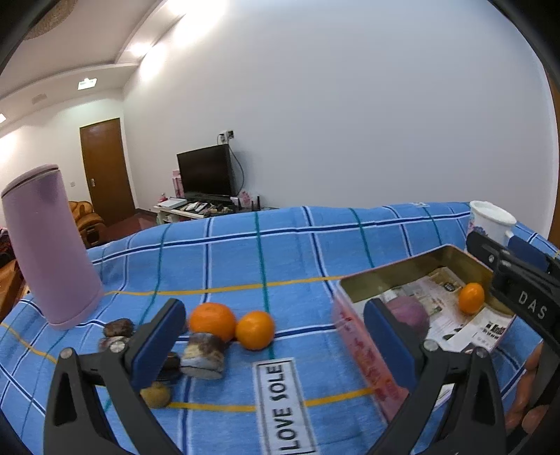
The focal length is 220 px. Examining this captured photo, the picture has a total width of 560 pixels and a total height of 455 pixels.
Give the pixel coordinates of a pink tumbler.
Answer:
(48, 245)

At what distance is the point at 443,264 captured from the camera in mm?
239

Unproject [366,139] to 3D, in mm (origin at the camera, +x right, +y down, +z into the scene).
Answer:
(539, -587, 1071)

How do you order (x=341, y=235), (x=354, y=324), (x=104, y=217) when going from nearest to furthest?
(x=354, y=324) → (x=341, y=235) → (x=104, y=217)

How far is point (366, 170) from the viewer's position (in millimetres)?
1154

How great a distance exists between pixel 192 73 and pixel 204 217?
1563 millimetres

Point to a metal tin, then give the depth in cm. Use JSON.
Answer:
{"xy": [402, 276], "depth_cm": 22.8}

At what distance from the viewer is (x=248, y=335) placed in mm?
176

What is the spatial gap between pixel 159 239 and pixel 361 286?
0.303 metres

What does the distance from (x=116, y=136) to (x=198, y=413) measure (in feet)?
15.422

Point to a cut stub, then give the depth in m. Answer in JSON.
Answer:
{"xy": [204, 355], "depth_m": 0.143}

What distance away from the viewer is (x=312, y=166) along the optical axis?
1.357 metres

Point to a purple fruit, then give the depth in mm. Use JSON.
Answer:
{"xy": [409, 315], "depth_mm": 138}

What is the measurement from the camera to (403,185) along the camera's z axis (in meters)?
1.043

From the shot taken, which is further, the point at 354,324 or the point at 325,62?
the point at 325,62

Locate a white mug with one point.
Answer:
[489, 219]

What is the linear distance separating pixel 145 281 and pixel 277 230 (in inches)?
8.62

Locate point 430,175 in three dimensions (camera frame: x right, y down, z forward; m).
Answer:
(0.867, -0.357, 0.916)

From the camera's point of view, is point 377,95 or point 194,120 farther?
point 194,120

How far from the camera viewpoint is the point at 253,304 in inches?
9.58

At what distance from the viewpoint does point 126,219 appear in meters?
3.512

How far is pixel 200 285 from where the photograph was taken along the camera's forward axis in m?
0.274
